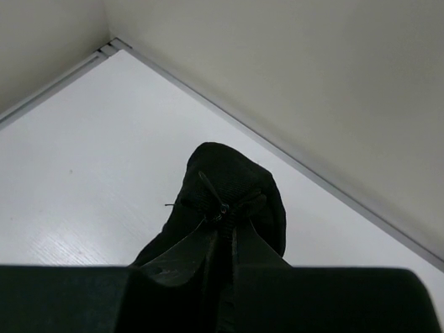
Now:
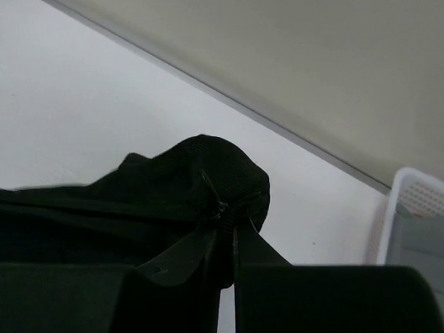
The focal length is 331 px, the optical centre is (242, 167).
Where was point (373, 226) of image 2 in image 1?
out of view
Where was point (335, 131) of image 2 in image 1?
[429, 225]
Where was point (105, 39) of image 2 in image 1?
[209, 111]
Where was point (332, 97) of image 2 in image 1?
[433, 193]
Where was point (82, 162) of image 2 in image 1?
hidden
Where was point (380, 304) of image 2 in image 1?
on the gripper
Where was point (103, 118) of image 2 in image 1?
hidden
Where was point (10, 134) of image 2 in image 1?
[121, 196]
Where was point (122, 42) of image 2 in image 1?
[223, 115]
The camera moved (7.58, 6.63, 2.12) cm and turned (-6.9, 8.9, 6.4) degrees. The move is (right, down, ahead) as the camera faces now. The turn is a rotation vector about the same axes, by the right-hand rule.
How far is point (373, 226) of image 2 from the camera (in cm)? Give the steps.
Same point in image 1: out of view, so can't triangulate
Depth ≈ 64.3 cm
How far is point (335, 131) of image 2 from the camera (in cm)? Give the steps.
Same point in image 1: (429, 225)
Lens distortion: small
Corrected for the turn = (429, 225) rotated by (6.9, -8.9, -6.4) degrees = (367, 165)
Shift in y = 165 - 131 = 34 px
Pixels from centre = 165 - 167 = -2 px
Depth = (focal length · move down - pixels from centre · move ahead) / shift = (331 · 6.63 - (-2) · 2.12) / 34 = (2194.53 - (-4.24)) / 34 = 2198.77 / 34 = 64.7 cm
